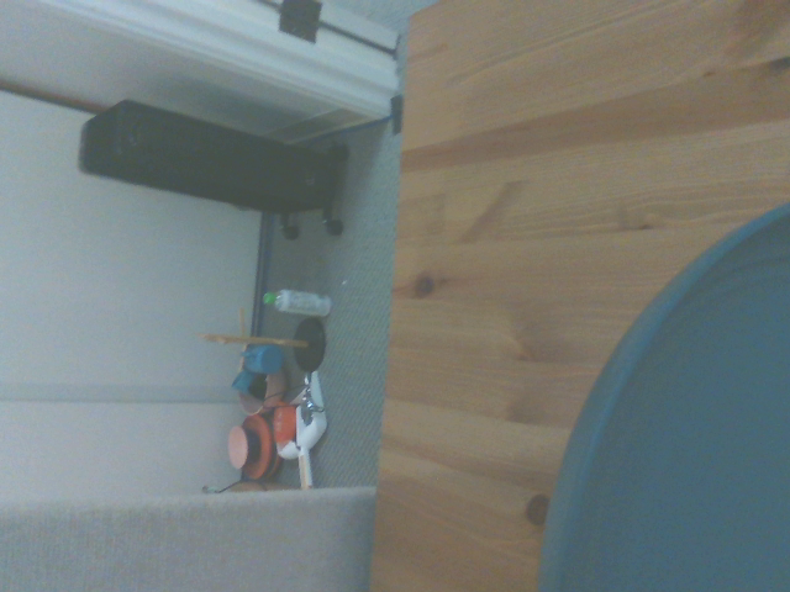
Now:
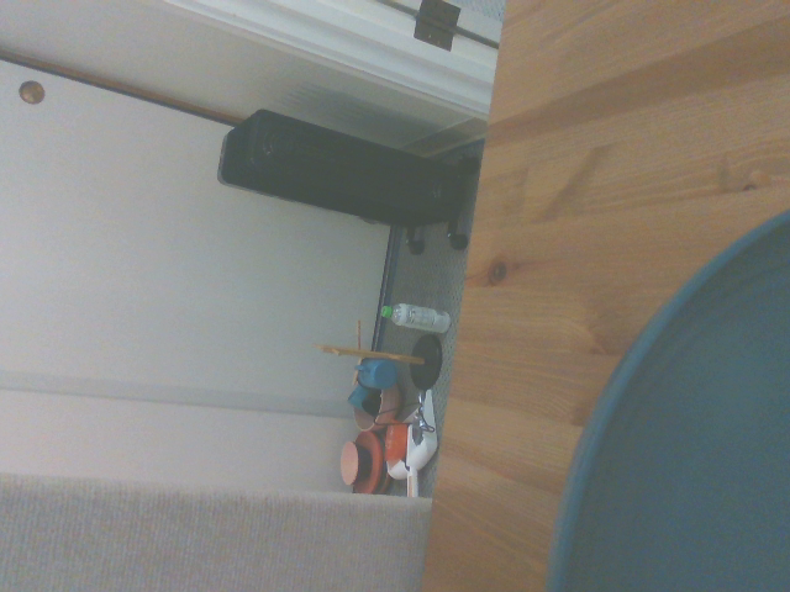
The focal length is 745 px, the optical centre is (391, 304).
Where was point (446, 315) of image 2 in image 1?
[327, 298]
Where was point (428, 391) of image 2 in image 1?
[314, 373]
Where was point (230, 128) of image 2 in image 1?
[89, 117]
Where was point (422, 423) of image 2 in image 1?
[311, 404]
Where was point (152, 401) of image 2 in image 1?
[23, 405]
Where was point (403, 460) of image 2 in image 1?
[293, 441]
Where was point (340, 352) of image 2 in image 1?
[225, 340]
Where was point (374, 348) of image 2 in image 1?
[254, 333]
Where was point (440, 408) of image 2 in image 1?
[326, 388]
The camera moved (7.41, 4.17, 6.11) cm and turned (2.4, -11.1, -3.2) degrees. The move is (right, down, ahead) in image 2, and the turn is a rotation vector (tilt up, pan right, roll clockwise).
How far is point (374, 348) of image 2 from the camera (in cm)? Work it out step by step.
Match in image 1: (254, 333)
Lens distortion: small
With the camera's turn undone = (254, 333) rotated by (-2.4, 11.1, 3.2) degrees = (397, 360)
Shift in x = 397 - 374 = 23 px
Pixels from centre = 397 - 391 = 6 px
Depth = (focal length * move right - pixels from centre * move ahead) / shift = (745 * 7.41 - 6 * 6.11) / 23 = (5520.45 - 36.66) / 23 = 5483.79 / 23 = 238.4 cm
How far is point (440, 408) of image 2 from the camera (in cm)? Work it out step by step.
Match in image 1: (326, 388)
Lens distortion: small
With the camera's turn undone = (326, 388) rotated by (-2.4, 11.1, 3.2) degrees = (465, 420)
Shift in x = 465 - 440 = 25 px
Pixels from centre = 465 - 391 = 74 px
Depth = (focal length * move right - pixels from centre * move ahead) / shift = (745 * 7.41 - 74 * 6.11) / 25 = (5520.45 - 452.14) / 25 = 5068.31 / 25 = 202.7 cm
